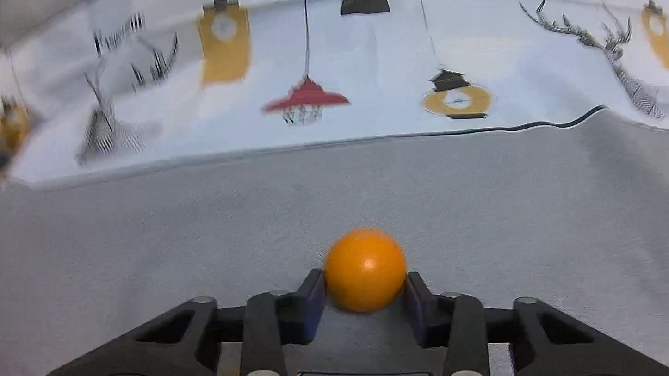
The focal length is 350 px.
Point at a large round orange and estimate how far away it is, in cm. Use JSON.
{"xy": [365, 264], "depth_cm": 12.6}
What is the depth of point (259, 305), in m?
0.089
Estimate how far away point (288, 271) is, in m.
0.175
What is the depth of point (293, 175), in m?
0.232
